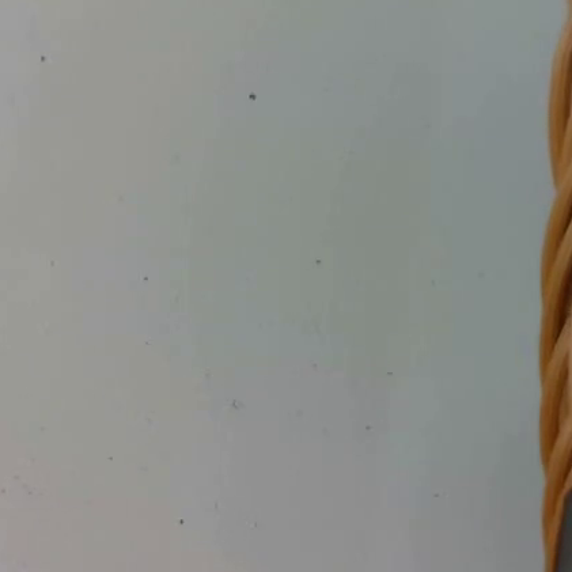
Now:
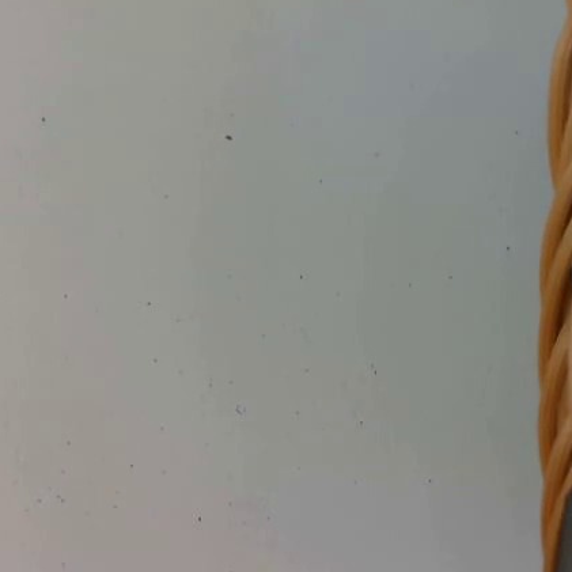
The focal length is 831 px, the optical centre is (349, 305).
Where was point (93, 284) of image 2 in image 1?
[82, 252]
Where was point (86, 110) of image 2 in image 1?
[88, 52]
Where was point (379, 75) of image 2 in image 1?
[423, 40]
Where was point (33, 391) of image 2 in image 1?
[6, 369]
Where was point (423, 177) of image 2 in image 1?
[462, 159]
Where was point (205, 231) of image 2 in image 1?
[214, 202]
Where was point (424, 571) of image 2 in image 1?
out of view
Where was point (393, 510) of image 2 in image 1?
[399, 526]
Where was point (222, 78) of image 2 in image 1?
[246, 28]
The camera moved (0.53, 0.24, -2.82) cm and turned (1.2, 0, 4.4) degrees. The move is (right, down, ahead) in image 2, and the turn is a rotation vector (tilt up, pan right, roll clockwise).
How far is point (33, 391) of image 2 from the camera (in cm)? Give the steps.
Match in image 1: (6, 369)
Lens distortion: small
Without the rotation = (6, 369) rotated by (-1.2, 0, -4.4) degrees = (12, 413)
Shift in y = 413 - 391 = 22 px
Pixels from centre = 413 - 305 = 108 px
Depth = (focal length · move down - pixels from centre · move ahead) / shift = (831 · 0.24 - 108 · (-2.82)) / 22 = (199.44 - (-304.56)) / 22 = 504 / 22 = 22.9 cm
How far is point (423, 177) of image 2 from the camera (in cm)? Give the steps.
Match in image 1: (462, 159)
Lens distortion: small
Without the rotation = (462, 159) rotated by (-1.2, 0, -4.4) degrees = (451, 169)
Shift in x = 451 - 423 = 28 px
Pixels from centre = 451 - 349 = 102 px
Depth = (focal length · move right - pixels from centre · move ahead) / shift = (831 · 0.53 - 102 · (-2.82)) / 28 = (440.43 - (-287.64)) / 28 = 728.07 / 28 = 26.0 cm
